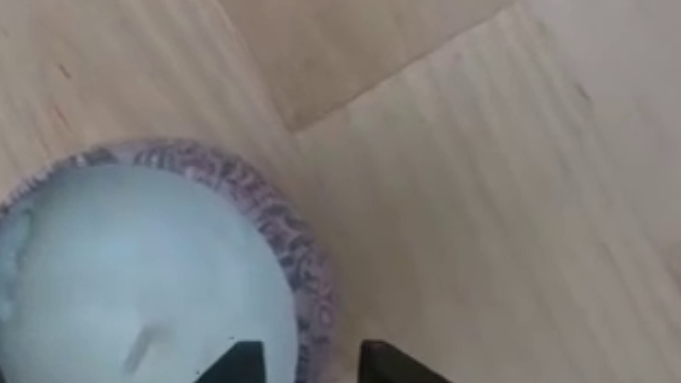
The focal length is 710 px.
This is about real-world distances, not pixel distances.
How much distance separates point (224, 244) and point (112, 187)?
0.068ft

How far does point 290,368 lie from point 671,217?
0.074 metres

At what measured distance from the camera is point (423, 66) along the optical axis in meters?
0.138

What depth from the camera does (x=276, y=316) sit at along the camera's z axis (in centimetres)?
11.0

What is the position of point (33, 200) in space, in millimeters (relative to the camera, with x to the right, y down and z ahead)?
(-51, 1, 112)

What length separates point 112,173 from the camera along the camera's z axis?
11.2 cm

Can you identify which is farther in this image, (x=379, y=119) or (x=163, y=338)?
(x=379, y=119)

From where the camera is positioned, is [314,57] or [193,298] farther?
[314,57]

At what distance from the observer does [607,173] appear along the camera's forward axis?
0.444ft

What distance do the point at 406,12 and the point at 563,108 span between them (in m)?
0.034

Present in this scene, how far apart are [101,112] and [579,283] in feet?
0.327

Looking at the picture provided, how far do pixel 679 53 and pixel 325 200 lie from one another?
0.067 meters

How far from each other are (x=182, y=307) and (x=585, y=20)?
87 millimetres

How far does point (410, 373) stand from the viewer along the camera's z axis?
0.092 m

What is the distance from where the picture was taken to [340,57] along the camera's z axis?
0.459ft

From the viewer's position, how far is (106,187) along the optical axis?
11.2 centimetres

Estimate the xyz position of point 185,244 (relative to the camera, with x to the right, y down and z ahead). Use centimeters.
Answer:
(-2.6, 0.9, 11.3)

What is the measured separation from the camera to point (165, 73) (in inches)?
5.65

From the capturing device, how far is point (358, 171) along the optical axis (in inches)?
5.51

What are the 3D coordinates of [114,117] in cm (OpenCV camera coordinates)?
(-4.8, -1.6, 14.5)

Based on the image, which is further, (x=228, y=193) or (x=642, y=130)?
(x=642, y=130)
